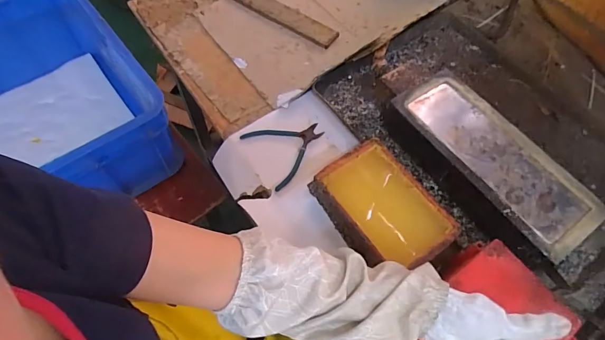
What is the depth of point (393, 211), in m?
0.557
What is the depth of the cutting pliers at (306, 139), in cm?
67.7
